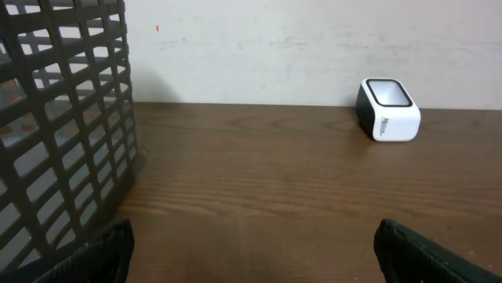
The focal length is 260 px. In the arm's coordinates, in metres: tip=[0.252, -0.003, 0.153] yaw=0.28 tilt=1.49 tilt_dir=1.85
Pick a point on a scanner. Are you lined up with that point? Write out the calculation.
Scanner: at (388, 111)
Where the gripper would land, going straight down: below the image
Error right in the image ≈ 0.237 m
Error up in the image ≈ 0.340 m
Image right, in the arm's axes = (cos(yaw), sin(yaw)) = (cos(0.28), sin(0.28)) = (0.961, 0.276)
Image up, in the arm's axes = (-sin(yaw), cos(yaw)) = (-0.276, 0.961)
Move = error right × image right + error up × image up = 0.237 × (0.961, 0.276) + 0.340 × (-0.276, 0.961) = (0.134, 0.392) m
Goal = tip + move = (0.252, -0.003) + (0.134, 0.392) = (0.386, 0.389) m
Distance to move = √(0.134² + 0.392²) = 0.414 m
Lined up (within 0.02 m)? 0.414 ≥ 0.02, so no
